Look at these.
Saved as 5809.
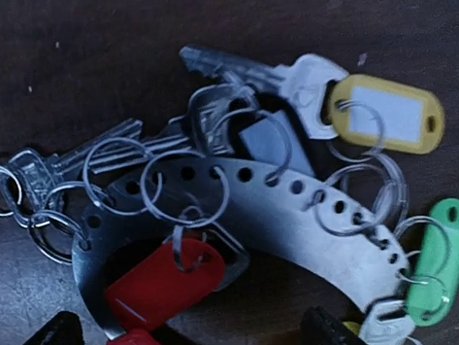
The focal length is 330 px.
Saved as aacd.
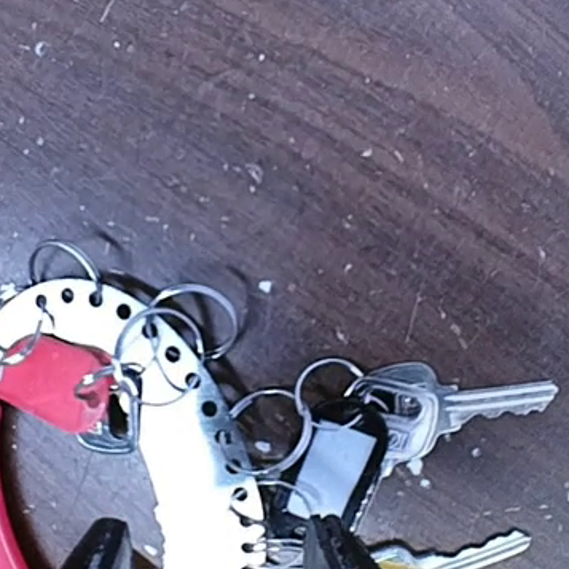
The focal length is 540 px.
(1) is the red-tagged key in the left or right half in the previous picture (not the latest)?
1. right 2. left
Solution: 2
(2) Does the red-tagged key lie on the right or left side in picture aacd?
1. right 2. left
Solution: 2
